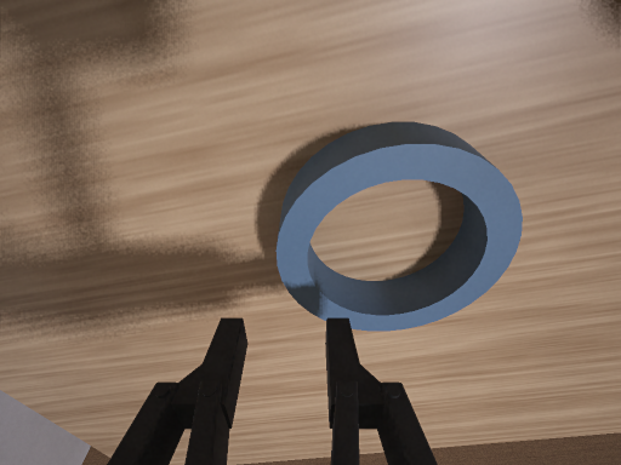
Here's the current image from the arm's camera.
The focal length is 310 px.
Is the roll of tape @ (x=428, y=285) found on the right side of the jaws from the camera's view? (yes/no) yes
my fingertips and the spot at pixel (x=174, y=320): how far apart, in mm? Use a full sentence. The spot at pixel (x=174, y=320) is located 101mm from the end effector's fingertips.
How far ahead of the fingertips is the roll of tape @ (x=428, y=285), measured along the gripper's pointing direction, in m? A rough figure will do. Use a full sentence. The along-axis distance from the fingertips to the roll of tape @ (x=428, y=285) works out to 0.03m.
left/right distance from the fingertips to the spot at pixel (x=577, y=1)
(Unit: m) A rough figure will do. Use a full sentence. I need to move sideways to line up with the spot at pixel (x=577, y=1), and the move is 0.10m right.
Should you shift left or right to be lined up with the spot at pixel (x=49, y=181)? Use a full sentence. To line up with the spot at pixel (x=49, y=181), the gripper must shift left.
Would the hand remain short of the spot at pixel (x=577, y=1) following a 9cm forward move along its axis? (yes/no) no
